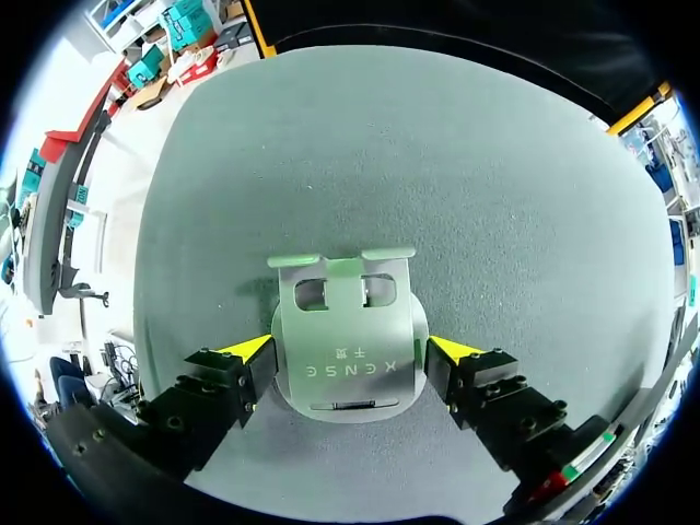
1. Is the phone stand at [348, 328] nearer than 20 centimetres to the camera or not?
yes
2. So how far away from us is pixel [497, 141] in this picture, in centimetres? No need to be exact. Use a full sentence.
From the look of it, pixel [497, 141] is 13 centimetres from the camera.
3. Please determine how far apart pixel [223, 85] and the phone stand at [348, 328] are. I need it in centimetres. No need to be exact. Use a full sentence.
The 3D distance between pixel [223, 85] and the phone stand at [348, 328] comes to 22 centimetres.
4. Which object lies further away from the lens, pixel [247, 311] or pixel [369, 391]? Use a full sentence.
When pixel [247, 311] and pixel [369, 391] are compared by camera distance, the farther is pixel [247, 311].
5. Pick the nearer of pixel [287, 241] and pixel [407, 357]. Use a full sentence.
Of pixel [287, 241] and pixel [407, 357], nearest the camera position is pixel [407, 357].
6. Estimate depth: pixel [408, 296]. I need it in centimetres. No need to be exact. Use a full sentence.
The camera is separated from pixel [408, 296] by 10 centimetres.
